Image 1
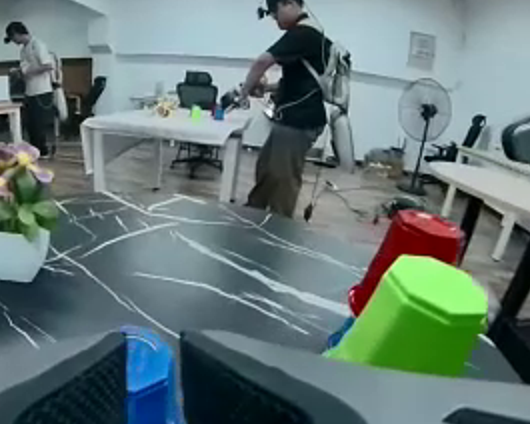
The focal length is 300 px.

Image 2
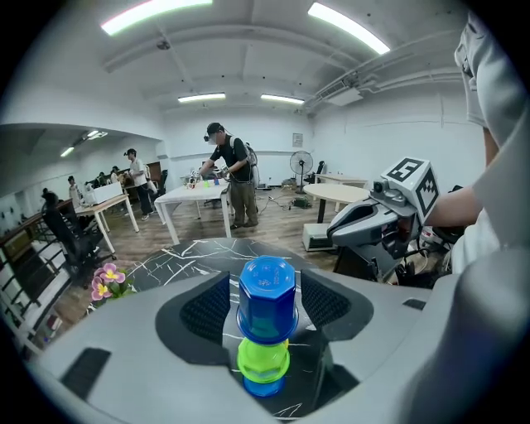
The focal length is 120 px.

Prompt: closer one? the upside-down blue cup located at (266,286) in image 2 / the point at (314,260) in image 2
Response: upside-down blue cup located at (266,286) in image 2

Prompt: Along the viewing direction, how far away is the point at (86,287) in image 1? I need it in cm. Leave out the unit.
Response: 29

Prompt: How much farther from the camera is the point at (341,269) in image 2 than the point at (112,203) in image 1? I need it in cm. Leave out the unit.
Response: 38

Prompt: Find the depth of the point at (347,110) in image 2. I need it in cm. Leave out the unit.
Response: 261

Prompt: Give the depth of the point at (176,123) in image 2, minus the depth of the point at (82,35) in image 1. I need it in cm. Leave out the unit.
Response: -50

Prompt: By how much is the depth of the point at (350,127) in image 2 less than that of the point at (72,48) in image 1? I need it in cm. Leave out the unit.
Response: 93

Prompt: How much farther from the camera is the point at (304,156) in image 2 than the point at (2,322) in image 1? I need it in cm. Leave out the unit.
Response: 371

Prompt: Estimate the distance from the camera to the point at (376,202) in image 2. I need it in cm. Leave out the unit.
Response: 18

